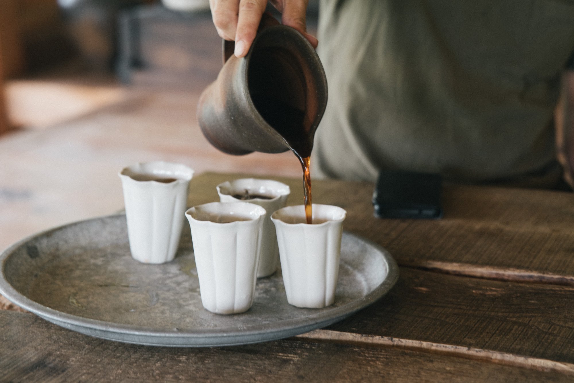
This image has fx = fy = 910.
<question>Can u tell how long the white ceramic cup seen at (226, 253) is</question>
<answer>Around 8.3cm</answer>
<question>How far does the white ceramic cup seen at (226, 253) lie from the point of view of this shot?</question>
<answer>Around 67.6cm</answer>
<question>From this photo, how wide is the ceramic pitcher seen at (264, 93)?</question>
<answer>Around 9.7cm</answer>
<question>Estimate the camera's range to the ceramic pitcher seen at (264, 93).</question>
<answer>Around 77.6cm</answer>
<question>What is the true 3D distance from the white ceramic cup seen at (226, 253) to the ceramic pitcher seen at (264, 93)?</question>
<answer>Around 16.6cm</answer>
